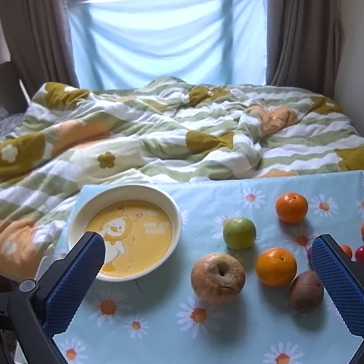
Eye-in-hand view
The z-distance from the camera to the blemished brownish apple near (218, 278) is 0.274 meters.
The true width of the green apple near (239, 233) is 0.051 meters.
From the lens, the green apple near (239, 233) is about 0.350 meters away.
